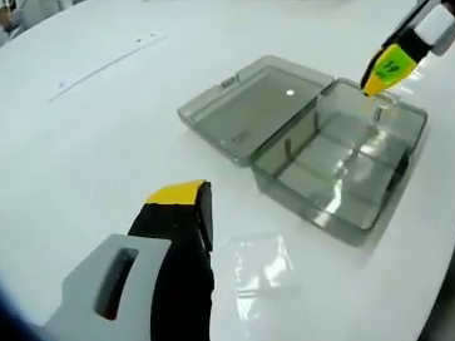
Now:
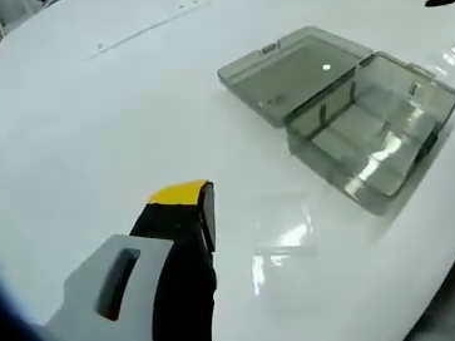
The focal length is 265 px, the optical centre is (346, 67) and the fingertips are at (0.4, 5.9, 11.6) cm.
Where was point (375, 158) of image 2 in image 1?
[346, 190]
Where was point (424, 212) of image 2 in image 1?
[402, 241]
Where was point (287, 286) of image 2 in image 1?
[274, 325]
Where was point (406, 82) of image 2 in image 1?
[370, 106]
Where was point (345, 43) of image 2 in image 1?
[305, 71]
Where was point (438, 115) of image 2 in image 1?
[406, 138]
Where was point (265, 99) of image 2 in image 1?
[228, 137]
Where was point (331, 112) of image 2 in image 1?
[296, 145]
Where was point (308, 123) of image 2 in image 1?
[274, 159]
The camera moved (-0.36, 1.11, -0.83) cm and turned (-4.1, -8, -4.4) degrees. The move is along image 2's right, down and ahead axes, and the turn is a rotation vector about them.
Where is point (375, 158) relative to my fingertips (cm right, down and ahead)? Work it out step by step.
Same point in image 1: (346, 190)
Lens distortion: too large to triangulate
Estimated depth: about 25.1 cm
Right of the camera: about 2.9 cm
Down from the camera: about 9.0 cm
Offset = (right, down, depth) - fingertips = (2.9, 9.0, 25.1) - (0.4, 5.9, 11.6) = (2.5, 3.1, 13.5) cm
Would the fingertips close on that exact spot? no
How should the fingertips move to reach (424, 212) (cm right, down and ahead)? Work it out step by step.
Same point in image 1: (402, 241)
Lens distortion: too large to triangulate
Estimated depth: about 20.7 cm
Right of the camera: about 7.1 cm
Down from the camera: about 13.2 cm
Offset = (right, down, depth) - fingertips = (7.1, 13.2, 20.7) - (0.4, 5.9, 11.6) = (6.7, 7.3, 9.1) cm
Would the fingertips close on that exact spot? no
